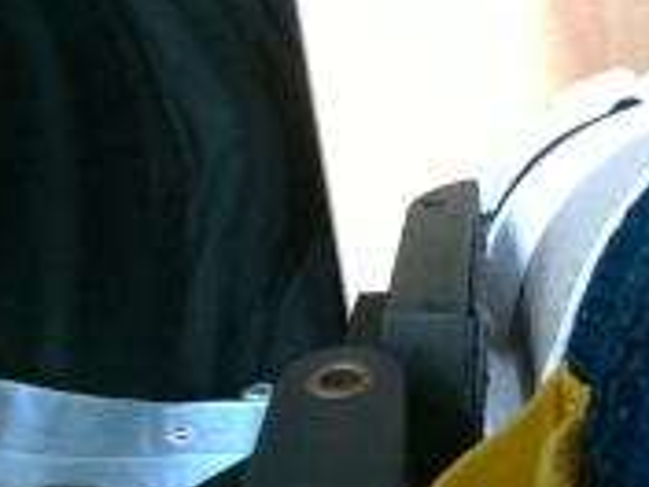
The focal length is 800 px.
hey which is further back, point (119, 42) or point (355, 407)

point (119, 42)

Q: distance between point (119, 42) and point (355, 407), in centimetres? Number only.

34.8

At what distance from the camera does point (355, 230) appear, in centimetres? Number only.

35.6

